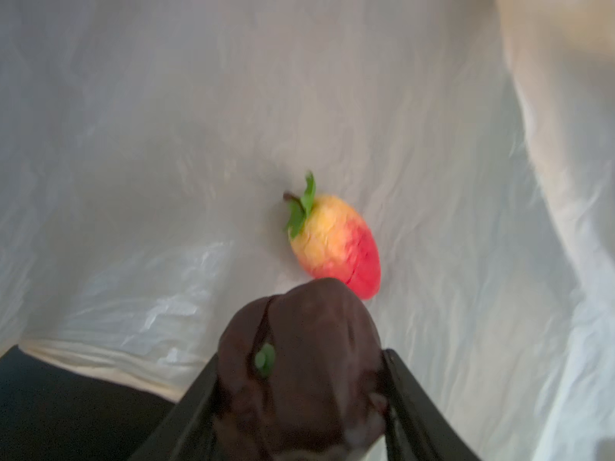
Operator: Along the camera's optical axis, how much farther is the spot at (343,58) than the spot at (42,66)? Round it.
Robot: It's 5 centimetres deeper.
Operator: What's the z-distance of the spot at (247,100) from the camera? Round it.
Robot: The camera is 16 centimetres from the spot at (247,100).
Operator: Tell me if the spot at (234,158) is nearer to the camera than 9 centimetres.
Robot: no
